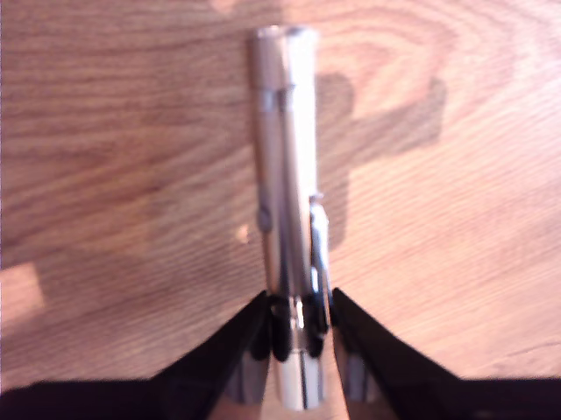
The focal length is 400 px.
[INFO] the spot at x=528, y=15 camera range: 13.9 cm
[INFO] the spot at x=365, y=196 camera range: 14.8 cm
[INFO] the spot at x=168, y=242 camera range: 13.1 cm
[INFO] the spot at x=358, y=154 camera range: 14.0 cm
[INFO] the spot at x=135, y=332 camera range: 14.1 cm
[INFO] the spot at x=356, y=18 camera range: 12.1 cm
